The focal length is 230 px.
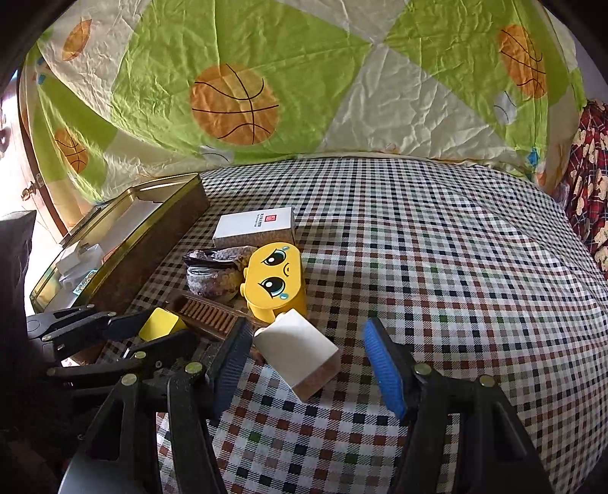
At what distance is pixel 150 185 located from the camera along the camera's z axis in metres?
0.324

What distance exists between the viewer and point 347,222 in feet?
0.778

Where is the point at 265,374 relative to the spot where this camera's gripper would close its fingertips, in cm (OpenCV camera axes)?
(-2.7, 3.4, 0.4)

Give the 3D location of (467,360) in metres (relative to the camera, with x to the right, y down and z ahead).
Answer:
(0.107, 0.065, 0.118)

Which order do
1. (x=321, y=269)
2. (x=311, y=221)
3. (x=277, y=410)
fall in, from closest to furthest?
1. (x=277, y=410)
2. (x=321, y=269)
3. (x=311, y=221)

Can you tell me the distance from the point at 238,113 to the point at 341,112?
16.6 centimetres

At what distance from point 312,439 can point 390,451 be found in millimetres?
43

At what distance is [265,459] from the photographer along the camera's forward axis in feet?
0.301

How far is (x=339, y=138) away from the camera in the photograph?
0.343 meters

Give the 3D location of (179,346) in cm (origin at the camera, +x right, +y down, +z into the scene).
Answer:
(-8.6, 5.7, 13.2)

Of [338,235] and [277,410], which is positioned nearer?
[277,410]

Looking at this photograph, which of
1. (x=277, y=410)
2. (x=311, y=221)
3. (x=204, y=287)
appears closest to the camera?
(x=277, y=410)

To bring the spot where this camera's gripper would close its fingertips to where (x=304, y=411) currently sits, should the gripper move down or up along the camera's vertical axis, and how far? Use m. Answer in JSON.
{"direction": "down", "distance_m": 0.049}

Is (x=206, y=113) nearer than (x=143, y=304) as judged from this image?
No

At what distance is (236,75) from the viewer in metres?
0.268

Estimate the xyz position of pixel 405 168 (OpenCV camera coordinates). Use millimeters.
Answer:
(155, -146, 324)

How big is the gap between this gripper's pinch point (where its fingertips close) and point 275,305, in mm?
23

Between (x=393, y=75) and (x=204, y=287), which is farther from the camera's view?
(x=393, y=75)

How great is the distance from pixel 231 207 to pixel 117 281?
177 millimetres

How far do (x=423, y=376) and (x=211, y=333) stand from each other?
12.9 cm

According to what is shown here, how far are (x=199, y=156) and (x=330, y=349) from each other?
44.0 cm

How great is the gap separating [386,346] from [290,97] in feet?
1.184

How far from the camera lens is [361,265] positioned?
0.637ft

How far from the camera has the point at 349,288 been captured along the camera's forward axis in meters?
0.178

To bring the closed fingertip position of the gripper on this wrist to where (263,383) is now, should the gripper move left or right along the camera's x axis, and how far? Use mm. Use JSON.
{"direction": "left", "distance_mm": 28}

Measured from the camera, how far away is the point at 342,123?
12.71 inches

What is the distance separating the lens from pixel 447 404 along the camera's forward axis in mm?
53
